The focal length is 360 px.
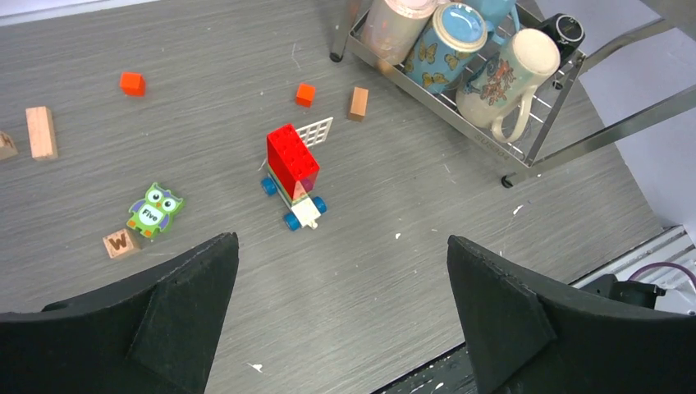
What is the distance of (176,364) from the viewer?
96 mm

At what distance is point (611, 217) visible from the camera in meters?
0.669

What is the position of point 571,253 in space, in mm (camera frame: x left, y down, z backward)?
(-402, 97, -631)

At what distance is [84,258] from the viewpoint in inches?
18.63

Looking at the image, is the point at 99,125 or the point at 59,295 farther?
the point at 99,125

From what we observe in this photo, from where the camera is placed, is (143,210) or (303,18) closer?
(143,210)

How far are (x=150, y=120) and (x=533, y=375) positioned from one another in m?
0.593

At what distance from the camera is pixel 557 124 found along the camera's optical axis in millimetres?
698

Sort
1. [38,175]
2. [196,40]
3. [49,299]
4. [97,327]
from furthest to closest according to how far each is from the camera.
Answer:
1. [196,40]
2. [38,175]
3. [49,299]
4. [97,327]

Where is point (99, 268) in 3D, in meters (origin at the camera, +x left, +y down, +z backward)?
(0.335, 0.094, -0.474)

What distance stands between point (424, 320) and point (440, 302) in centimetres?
3.8

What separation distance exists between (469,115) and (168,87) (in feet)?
1.587

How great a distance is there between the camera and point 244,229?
0.526 meters

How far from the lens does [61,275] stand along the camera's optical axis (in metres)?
0.463

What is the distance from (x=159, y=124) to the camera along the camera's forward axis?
0.538 meters

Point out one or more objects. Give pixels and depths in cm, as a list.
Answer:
- long block (40, 131): 48.8 cm
- red brick (292, 158): 39.7 cm
- table (410, 271): 56.2 cm

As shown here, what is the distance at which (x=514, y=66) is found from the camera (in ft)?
1.564

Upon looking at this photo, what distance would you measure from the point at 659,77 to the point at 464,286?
777mm
